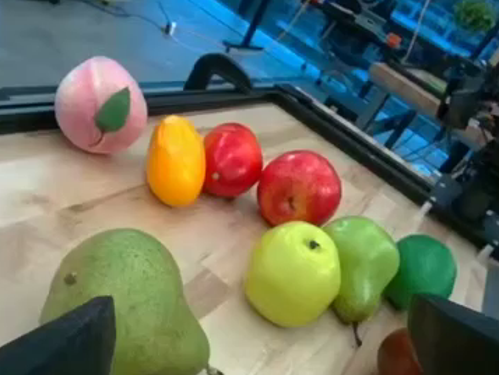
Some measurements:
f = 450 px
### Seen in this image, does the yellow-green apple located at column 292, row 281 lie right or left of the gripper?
Right

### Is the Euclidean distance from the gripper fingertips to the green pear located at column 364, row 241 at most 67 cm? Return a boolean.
True

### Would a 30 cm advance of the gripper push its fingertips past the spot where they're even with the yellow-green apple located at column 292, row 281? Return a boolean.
True

